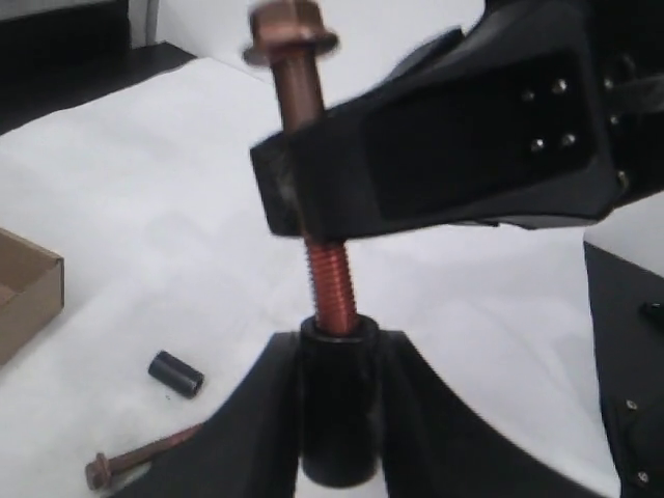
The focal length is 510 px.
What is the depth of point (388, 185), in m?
0.095
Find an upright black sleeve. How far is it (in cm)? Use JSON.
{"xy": [337, 431], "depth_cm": 10.0}
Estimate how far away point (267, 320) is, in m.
0.407
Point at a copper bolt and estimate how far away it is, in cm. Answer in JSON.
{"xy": [294, 62], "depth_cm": 9.5}
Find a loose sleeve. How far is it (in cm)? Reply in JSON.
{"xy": [174, 374], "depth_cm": 33.5}
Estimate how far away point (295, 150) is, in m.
0.096
